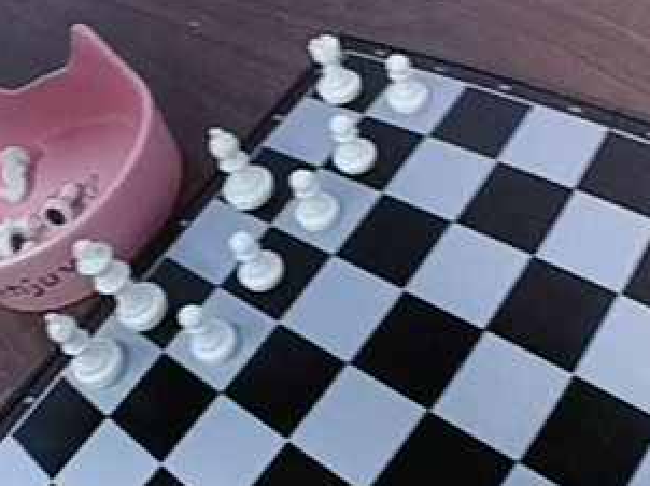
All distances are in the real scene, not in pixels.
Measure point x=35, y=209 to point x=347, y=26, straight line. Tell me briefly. Point x=35, y=209 and point x=347, y=26 are 7.3 inches apart.
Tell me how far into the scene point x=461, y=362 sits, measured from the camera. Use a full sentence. From where the picture was taken, point x=461, y=362 is about 8.8 inches away.
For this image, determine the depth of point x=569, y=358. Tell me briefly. Point x=569, y=358 has a depth from the camera of 8.4 inches.
